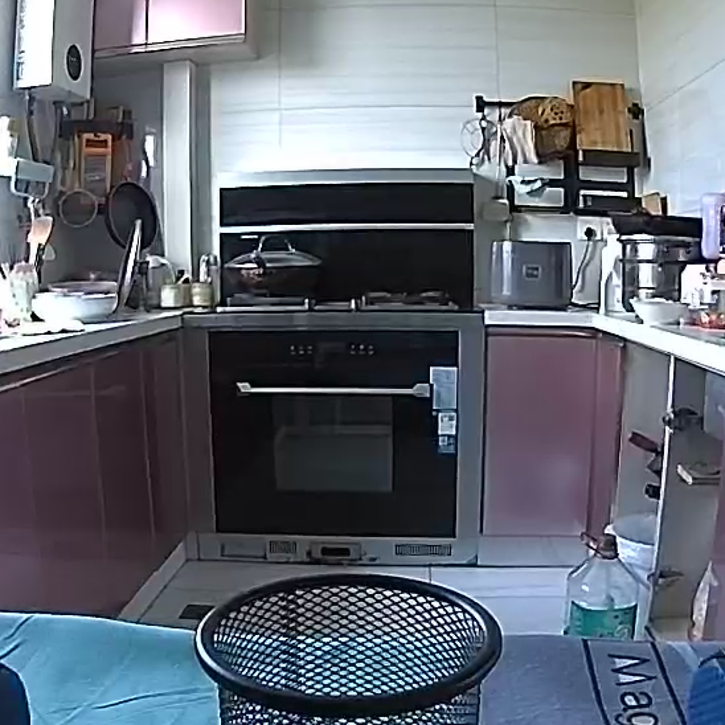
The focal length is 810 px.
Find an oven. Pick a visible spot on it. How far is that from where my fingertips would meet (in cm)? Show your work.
Where the fingertips would meet: pixel (359, 664), depth ~ 12.9 cm
Oven: pixel (344, 424), depth ~ 245.1 cm
Forward = object depth - fingertip depth = 245.1 - 12.9 = 232.2 cm
Right of the fingertips ~ -2.6 cm
Down from the fingertips ~ -8.6 cm
Total distance = sqrt(forward**2 + right**2 + down**2) = sqrt(232.2**2 + (-2.6)**2 + (-8.6)**2) = 232.4 cm
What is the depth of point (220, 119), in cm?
283.4
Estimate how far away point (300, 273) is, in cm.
253.9
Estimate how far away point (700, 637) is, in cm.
150.8
